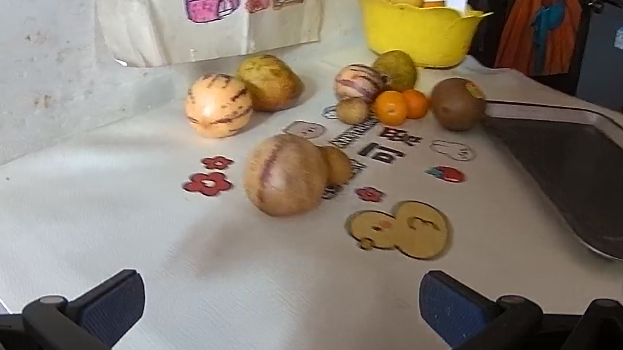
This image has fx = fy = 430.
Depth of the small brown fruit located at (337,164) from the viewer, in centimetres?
About 27.7 cm

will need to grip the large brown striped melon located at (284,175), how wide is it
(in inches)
About 2.0 in

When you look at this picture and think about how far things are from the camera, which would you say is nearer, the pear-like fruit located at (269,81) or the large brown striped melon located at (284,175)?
The large brown striped melon

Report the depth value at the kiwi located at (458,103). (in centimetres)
About 37.4 cm

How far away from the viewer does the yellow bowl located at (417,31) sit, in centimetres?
About 56.1 cm

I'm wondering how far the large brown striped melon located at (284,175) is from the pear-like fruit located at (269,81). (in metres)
About 0.161 m

